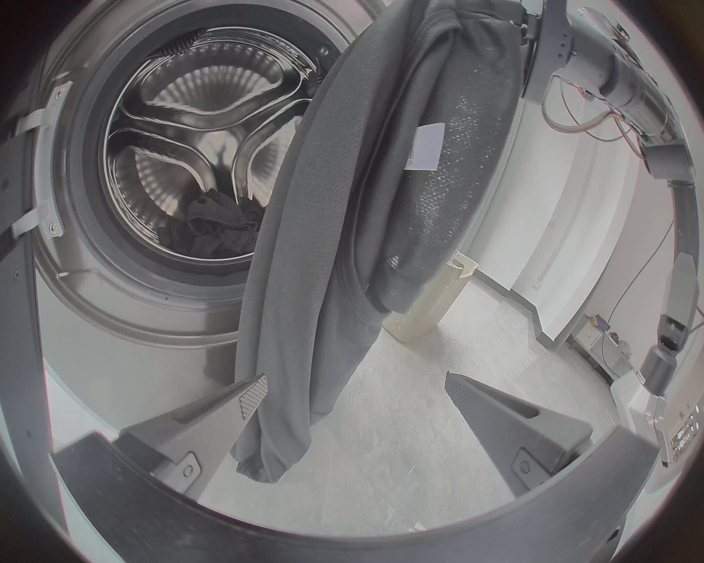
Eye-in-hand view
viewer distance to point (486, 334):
98.0 centimeters
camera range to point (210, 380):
24.4 centimeters
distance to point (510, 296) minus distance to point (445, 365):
124.1 centimeters
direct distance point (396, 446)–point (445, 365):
40.9 centimeters
